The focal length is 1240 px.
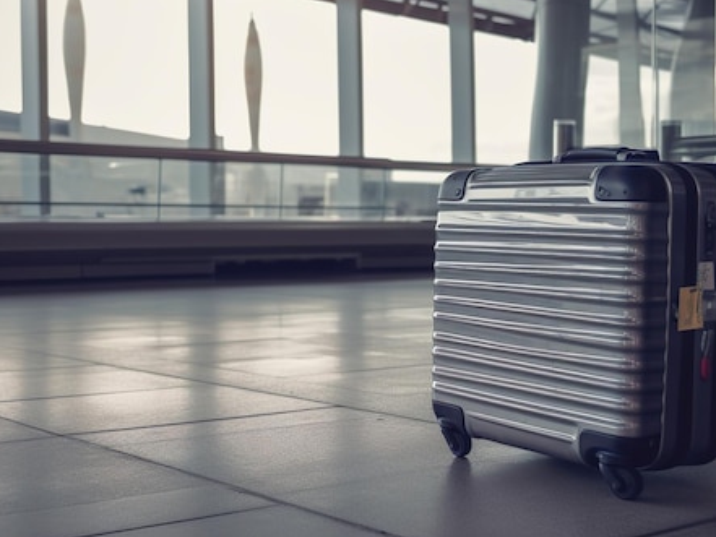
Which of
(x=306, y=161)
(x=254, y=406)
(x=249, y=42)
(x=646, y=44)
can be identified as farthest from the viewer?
(x=249, y=42)

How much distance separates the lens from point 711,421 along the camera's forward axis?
274 centimetres

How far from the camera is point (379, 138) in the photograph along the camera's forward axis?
66.4ft

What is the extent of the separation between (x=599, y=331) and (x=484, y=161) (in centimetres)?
1812

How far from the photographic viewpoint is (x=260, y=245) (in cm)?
1419

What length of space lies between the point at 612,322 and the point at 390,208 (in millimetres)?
13767

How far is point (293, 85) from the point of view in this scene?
64.2ft

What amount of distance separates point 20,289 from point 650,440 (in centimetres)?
951

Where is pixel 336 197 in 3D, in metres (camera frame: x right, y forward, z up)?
(-0.27, 15.93, 0.92)

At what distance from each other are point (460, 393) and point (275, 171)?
12097mm

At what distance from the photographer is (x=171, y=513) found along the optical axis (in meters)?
2.52

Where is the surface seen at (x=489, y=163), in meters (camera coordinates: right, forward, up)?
(2.21, 20.80, 1.78)

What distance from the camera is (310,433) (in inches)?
137

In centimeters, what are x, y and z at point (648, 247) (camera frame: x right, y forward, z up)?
(62, 263, 5)

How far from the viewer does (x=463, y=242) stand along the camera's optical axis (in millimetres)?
3122

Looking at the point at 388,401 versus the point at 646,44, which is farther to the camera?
the point at 646,44

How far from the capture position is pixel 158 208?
1376cm

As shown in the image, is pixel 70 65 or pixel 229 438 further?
pixel 70 65

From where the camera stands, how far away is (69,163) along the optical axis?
43.2 ft

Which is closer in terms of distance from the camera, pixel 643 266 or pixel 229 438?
pixel 643 266

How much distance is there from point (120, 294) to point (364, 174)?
20.4 feet

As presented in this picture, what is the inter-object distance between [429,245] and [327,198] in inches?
64.1

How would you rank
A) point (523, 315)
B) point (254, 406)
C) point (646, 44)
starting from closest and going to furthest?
point (523, 315) → point (254, 406) → point (646, 44)
